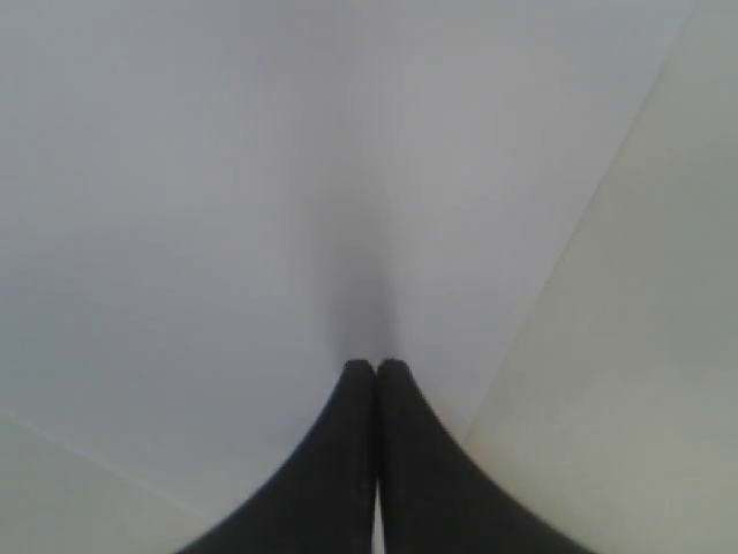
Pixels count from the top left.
> the camera and the spot at (198, 284) more than 20 cm apart? Yes or no?
No.
> Depth estimate for the spot at (713, 35), please.
I'd say 13.3 cm.
> I want to know how far the spot at (198, 284) is from the spot at (620, 329).
Best guess: 9.9 cm.
> How far away from the viewer does the spot at (182, 178) sit?
Around 13.5 cm.
> Between the spot at (288, 209) and the spot at (105, 20), what's the distance?
Around 6.3 cm.
> Distance between the spot at (198, 174) and the spot at (713, 35) please
Estimated: 12.5 cm.
